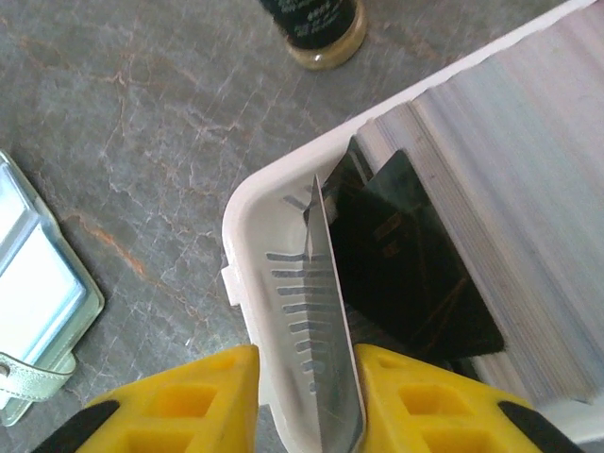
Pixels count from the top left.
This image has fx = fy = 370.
sensor-to-credit cards @ <528, 189> distance ... 8.9 cm.
point <140, 175> to the credit cards @ <528, 189> dist ... 20.2 cm.
point <126, 257> depth from viewpoint ... 21.2 cm.
range offset point <169, 215> behind point <498, 17> ... 5.1 cm.
